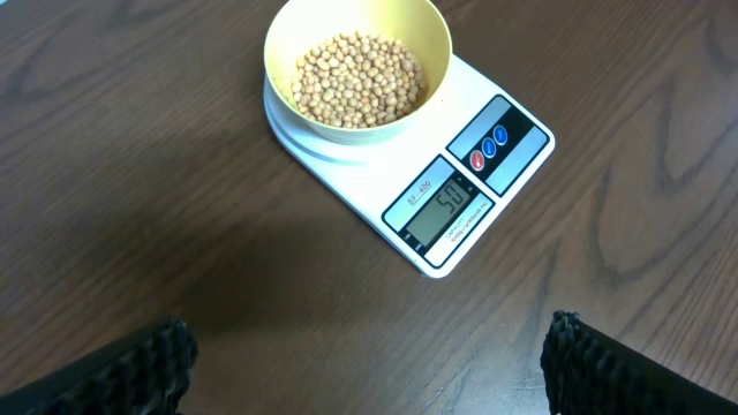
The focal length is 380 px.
Up or down, and how much, to bring the fingers in line with the bowl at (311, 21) in the wrist camera picture in cm? -> 7.5 cm up relative to the gripper axis.
Please estimate the fingertips' distance from the scale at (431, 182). Measure in cm. -> approx 18.9 cm
Would you say the bowl is left or right of the gripper? -> Should be left.
From the tips of the fingers, how far forward along the approach axis is the bowl in cm? -> I'd say 22.5 cm.
